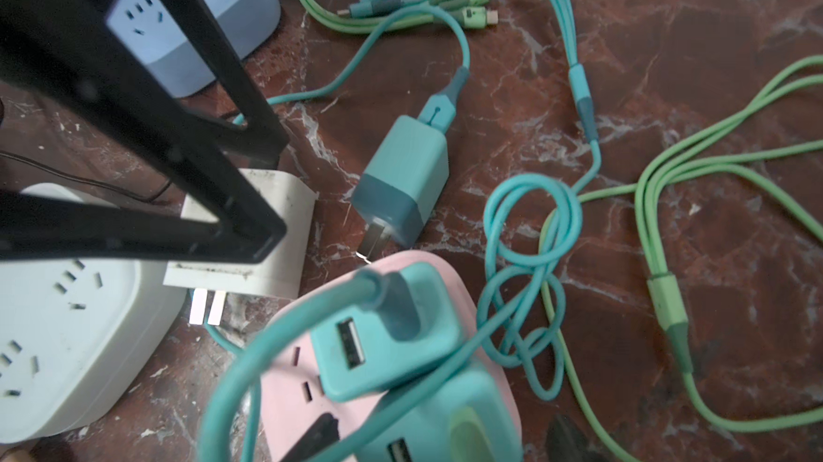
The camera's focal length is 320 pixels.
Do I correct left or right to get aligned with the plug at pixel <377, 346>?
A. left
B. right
A
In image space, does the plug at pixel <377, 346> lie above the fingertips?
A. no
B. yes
B
